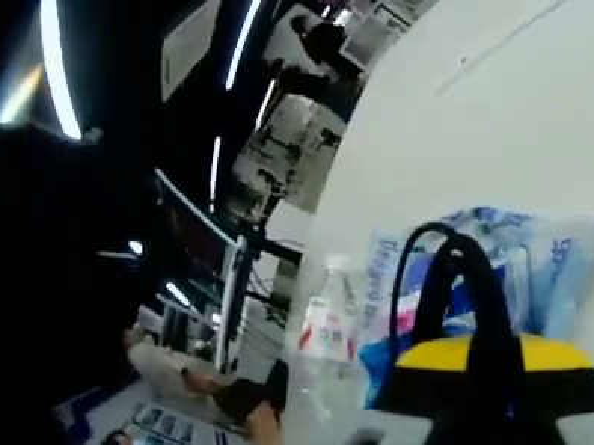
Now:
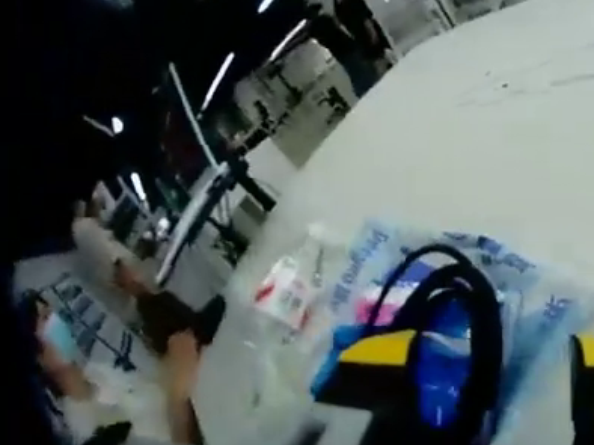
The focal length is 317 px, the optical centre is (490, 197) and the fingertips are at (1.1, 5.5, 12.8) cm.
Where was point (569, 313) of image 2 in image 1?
[572, 255]
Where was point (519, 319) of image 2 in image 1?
[531, 274]
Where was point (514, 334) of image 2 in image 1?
[528, 292]
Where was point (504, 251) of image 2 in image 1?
[500, 213]
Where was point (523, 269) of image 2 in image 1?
[520, 223]
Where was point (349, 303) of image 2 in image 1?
[377, 318]
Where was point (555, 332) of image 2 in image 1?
[565, 277]
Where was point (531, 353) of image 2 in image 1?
[547, 307]
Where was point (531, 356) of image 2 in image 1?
[548, 311]
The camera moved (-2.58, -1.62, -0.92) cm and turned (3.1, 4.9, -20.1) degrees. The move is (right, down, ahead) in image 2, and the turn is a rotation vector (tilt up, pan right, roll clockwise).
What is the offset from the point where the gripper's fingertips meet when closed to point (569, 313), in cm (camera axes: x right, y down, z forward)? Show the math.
In image 1: (572, 255)
Lens distortion: small
Corrected for the turn = (572, 255) rotated by (-3.1, -4.9, 20.1) degrees = (517, 292)
Parallax in x = 517 - 569 = -52 px
Pixels from centre = 517 - 490 = 27 px
Depth = (focal length * move right - pixels from centre * move ahead) / parallax = (317 * (-2.58) - 27 * (-0.92)) / (-52) = (-817.86 - (-24.84)) / (-52) = -793.02 / (-52) = 15.3 cm
Right of the camera ≈ 4.1 cm
Down from the camera ≈ 6.0 cm
Offset = (right, down, depth) - fingertips = (4.1, 6.0, 15.3) - (1.1, 5.5, 12.8) = (3.0, 0.5, 2.5) cm
Would the fingertips close on that exact spot? no
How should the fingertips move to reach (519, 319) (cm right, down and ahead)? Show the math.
In image 1: (531, 274)
Lens distortion: small
Corrected for the turn = (531, 274) rotated by (-3.1, -4.9, 20.1) degrees = (472, 297)
Parallax in x = 472 - 519 = -47 px
Pixels from centre = 472 - 490 = -18 px
Depth = (focal length * move right - pixels from centre * move ahead) / parallax = (317 * (-2.58) - (-18) * (-0.92)) / (-47) = (-817.86 - 16.56) / (-47) = -834.42 / (-47) = 17.8 cm
Right of the camera ≈ 1.7 cm
Down from the camera ≈ 7.3 cm
Offset = (right, down, depth) - fingertips = (1.7, 7.3, 17.8) - (1.1, 5.5, 12.8) = (0.6, 1.8, 5.0) cm
Would the fingertips close on that exact spot? no
